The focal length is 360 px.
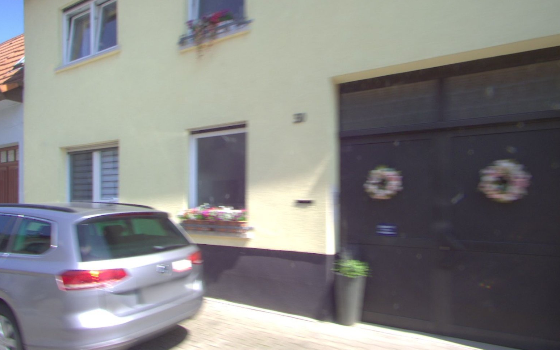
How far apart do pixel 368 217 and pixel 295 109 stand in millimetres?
1640

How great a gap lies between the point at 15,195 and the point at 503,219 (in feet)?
34.8

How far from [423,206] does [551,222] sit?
1.17 m

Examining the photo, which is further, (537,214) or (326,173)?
(326,173)

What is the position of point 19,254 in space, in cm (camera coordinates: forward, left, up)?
(301, 231, -67)

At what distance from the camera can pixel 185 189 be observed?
5722 mm

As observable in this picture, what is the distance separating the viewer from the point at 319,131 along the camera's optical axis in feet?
15.1

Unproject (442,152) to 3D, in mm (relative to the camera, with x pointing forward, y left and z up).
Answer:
(4165, -1852, 244)

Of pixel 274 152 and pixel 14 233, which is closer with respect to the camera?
pixel 14 233

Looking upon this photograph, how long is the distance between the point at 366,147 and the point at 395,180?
1.77 ft

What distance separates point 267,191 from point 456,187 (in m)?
2.33

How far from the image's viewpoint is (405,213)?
14.1ft

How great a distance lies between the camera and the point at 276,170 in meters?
4.90

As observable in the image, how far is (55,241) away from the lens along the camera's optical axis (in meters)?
2.85

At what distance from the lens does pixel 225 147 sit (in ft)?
23.3

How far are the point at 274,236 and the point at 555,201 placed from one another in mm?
3102

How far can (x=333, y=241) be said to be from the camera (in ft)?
14.7

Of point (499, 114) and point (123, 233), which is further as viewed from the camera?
point (499, 114)

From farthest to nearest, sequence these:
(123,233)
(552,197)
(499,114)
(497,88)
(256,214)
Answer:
(256,214)
(497,88)
(499,114)
(552,197)
(123,233)

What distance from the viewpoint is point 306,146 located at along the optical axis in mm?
4701

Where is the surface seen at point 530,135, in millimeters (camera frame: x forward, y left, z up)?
(3779, -2546, 384)

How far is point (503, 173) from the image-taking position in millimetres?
3824

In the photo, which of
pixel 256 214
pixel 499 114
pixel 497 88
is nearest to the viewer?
pixel 499 114
